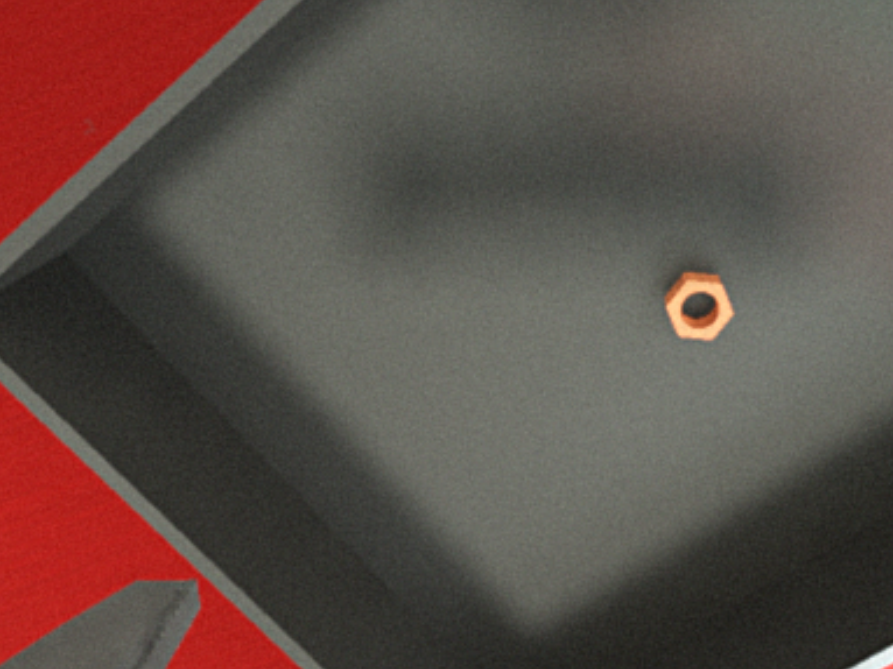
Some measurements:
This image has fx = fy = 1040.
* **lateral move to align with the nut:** right 0.023 metres
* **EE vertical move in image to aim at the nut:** up
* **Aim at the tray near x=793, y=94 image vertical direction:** up
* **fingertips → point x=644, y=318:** 0.072 metres
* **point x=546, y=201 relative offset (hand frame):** left 0.004 metres, up 0.031 metres, forward 0.070 metres
